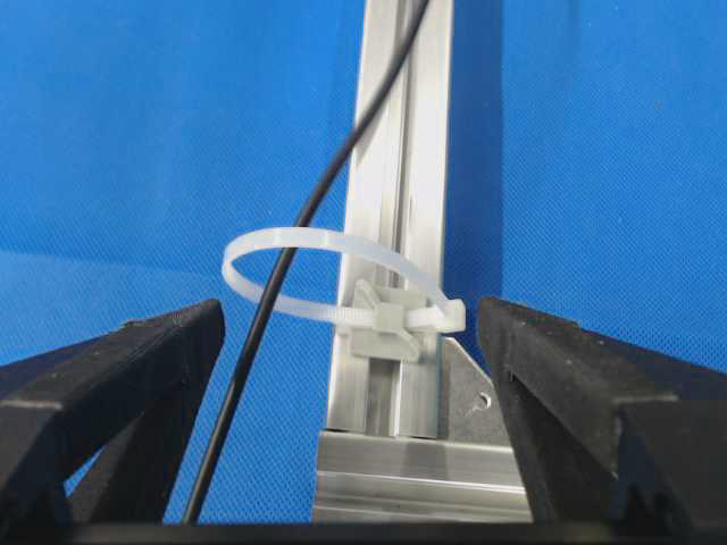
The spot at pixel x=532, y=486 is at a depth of 12.8 cm.
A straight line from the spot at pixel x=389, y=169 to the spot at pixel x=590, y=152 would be 7.9 cm long.
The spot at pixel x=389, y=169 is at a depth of 22.4 cm.
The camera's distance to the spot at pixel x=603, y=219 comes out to 24.7 cm.
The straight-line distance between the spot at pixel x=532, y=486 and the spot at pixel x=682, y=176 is 16.6 cm.
